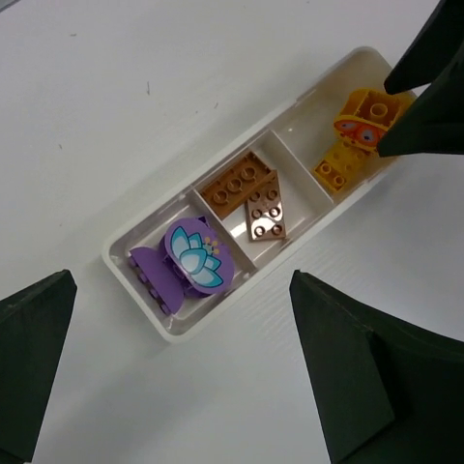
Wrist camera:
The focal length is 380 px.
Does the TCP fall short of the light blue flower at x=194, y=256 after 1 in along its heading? yes
